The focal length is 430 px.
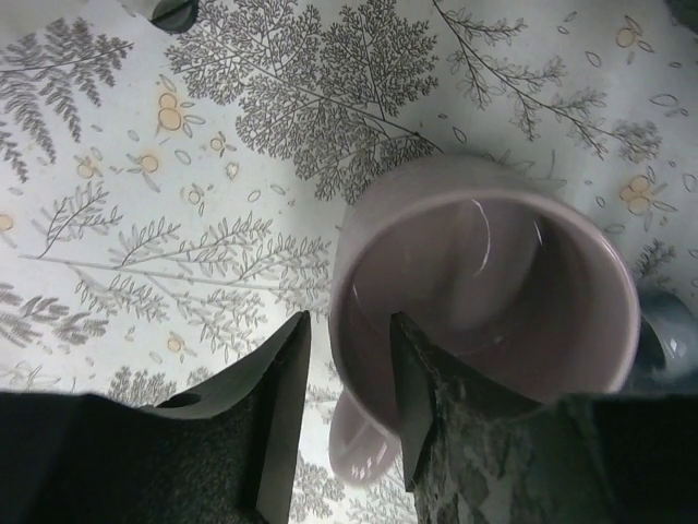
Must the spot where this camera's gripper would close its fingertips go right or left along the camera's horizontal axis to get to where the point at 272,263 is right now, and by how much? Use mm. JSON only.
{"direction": "left", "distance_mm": 40}

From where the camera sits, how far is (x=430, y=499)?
77 millimetres

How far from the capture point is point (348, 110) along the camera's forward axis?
0.193 m

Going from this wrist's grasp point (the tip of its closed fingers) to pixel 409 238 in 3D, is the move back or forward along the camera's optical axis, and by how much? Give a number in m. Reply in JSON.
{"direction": "forward", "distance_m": 0.050}

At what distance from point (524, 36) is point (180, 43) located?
0.150 metres

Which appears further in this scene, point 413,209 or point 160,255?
point 160,255

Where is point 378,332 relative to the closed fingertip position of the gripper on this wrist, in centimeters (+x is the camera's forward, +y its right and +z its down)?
(5.4, 1.3, 1.3)

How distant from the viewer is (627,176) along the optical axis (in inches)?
7.55

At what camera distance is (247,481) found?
62 mm

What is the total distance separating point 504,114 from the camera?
0.188m

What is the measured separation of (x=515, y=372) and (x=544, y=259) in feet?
0.174

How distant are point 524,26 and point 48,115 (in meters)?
0.222

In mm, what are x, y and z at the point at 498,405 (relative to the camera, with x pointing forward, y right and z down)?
(70, 24, 23)

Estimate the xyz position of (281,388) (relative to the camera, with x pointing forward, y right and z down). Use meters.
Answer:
(0.090, -0.015, 0.026)

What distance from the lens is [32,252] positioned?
0.734ft

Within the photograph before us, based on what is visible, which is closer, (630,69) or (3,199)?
(630,69)

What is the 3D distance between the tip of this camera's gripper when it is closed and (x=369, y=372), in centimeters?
2.1

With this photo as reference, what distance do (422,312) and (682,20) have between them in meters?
0.163

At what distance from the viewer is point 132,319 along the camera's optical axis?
23.0 cm

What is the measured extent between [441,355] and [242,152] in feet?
0.475

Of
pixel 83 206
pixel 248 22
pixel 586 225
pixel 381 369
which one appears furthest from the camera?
pixel 83 206

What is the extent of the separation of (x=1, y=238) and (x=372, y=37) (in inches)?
8.46

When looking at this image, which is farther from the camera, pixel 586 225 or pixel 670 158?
pixel 670 158

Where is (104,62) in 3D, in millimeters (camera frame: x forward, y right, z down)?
(194, -115, -94)

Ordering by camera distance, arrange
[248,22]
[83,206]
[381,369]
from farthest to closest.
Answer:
[83,206] > [248,22] > [381,369]

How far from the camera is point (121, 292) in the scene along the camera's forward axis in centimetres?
22.6

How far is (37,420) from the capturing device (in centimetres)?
3.3
